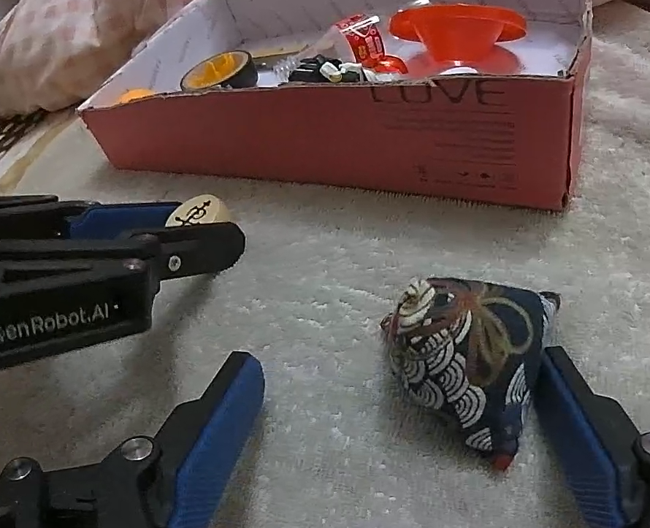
[request] distance from camera to the box at [340, 134]?
[reply] About 6.3 inches.
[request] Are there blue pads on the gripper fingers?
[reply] Yes, they have blue pads.
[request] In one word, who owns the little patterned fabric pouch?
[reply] Unknown
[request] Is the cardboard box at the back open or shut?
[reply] The box is open at the top.
